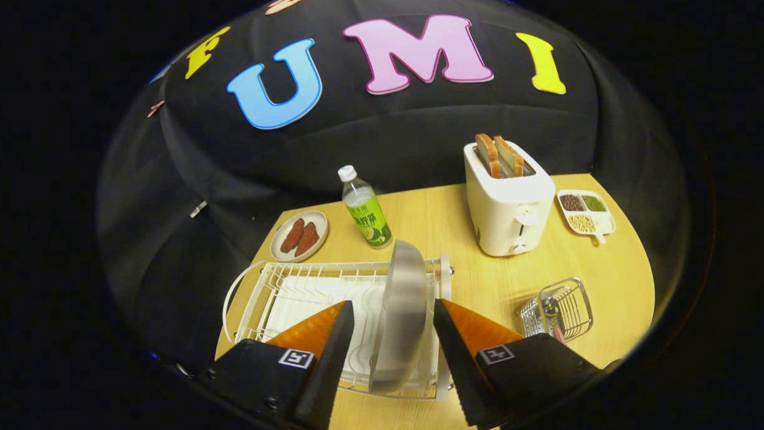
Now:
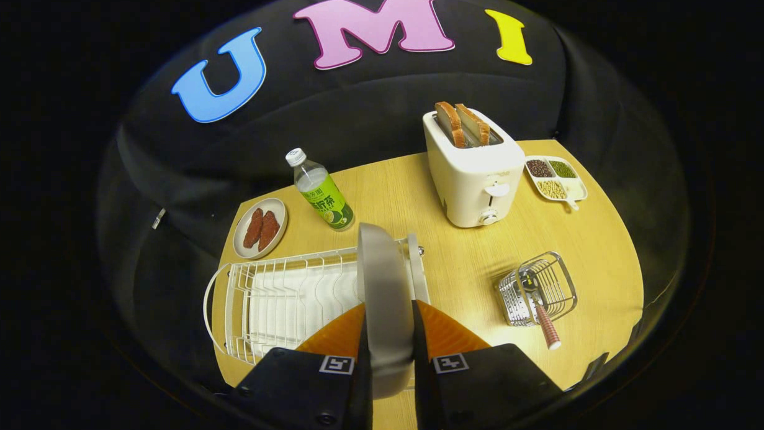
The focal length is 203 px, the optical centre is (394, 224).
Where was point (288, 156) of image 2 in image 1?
[340, 171]
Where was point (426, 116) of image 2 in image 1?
[466, 147]
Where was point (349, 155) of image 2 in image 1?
[392, 180]
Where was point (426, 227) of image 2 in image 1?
[458, 254]
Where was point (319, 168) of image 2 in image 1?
[367, 187]
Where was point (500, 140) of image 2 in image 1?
[533, 171]
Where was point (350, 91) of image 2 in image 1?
[399, 118]
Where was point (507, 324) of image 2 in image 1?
hidden
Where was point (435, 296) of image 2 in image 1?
hidden
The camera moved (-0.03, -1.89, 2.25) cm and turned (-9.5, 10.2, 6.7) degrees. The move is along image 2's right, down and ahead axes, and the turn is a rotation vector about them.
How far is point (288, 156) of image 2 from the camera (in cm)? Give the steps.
In image 1: (340, 171)
Lens distortion: too large to triangulate
Estimated depth: about 25.7 cm
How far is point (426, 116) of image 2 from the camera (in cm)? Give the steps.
In image 1: (466, 147)
Lens distortion: too large to triangulate
Estimated depth: about 33.7 cm
